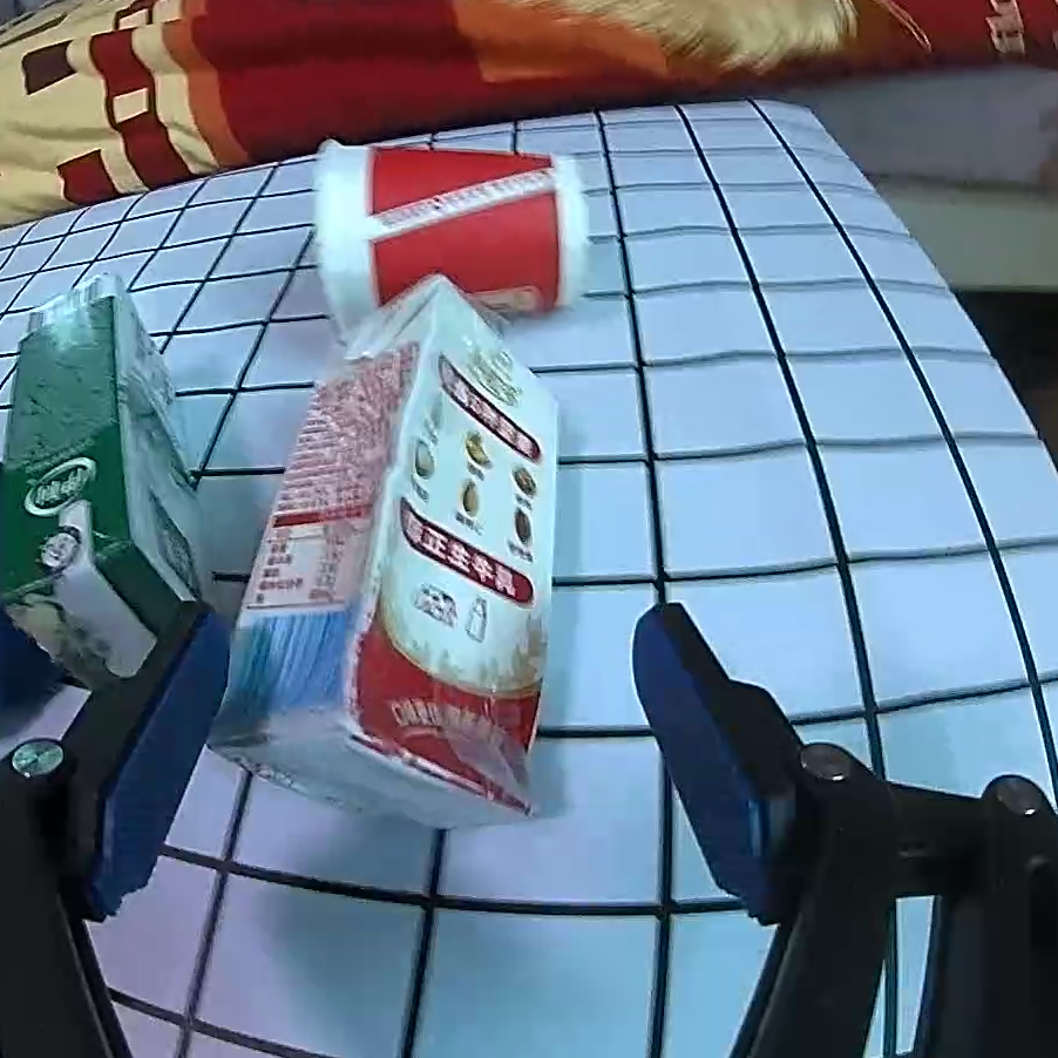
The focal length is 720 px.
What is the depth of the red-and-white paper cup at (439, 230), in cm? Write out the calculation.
Real span: about 8.1 cm
Opposite edges: (316, 236), (587, 223)
Span in pixels = sqrt((587 - 316)^2 + (236 - 223)^2) = 271 px
Distance from the camera = focal length * real span / span in pixels = 720 * 8.1 / 271 = 21.5 cm
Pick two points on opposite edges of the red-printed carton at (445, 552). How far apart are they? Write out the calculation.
Real span: about 6.1 cm
Opposite edges: (270, 516), (550, 575)
Span in pixels = sqrt((550 - 270)^2 + (575 - 516)^2) = 286 px
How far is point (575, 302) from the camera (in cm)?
23.0
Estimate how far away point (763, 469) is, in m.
0.177
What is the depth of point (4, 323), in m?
0.339
